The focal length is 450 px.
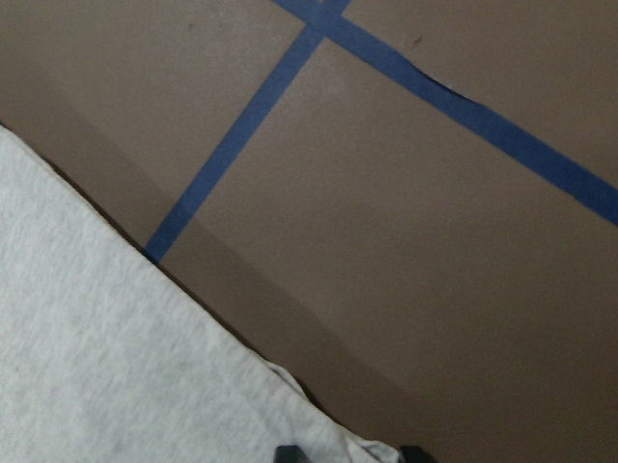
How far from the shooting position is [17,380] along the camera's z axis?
0.20 m

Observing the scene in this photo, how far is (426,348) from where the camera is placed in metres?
0.15

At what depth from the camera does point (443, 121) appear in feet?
0.53

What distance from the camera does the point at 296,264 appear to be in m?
0.17

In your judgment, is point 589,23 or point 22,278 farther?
point 22,278

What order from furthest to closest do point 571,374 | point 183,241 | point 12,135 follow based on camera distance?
point 12,135
point 183,241
point 571,374

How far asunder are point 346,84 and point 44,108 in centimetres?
15.1

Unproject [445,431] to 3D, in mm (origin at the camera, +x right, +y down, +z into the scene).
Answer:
(46, 68, 150)

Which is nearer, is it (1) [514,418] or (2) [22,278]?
(1) [514,418]

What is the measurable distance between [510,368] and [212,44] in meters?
0.17

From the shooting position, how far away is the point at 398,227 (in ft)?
0.54

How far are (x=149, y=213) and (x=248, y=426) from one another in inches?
3.84

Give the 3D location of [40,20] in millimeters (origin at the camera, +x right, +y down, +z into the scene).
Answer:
(-139, -108, 228)

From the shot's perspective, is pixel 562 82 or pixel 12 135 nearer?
pixel 562 82

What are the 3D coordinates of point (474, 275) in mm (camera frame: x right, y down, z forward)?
(56, 16, 153)

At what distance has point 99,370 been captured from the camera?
0.19 m

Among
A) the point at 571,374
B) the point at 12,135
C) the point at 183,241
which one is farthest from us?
the point at 12,135

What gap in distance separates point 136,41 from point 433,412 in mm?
202

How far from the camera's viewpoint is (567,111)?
15.0 cm

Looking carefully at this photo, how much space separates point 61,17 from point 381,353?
0.22m

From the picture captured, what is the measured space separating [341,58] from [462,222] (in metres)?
0.08

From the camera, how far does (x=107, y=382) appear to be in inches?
7.32

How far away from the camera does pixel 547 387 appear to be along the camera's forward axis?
14.3 centimetres
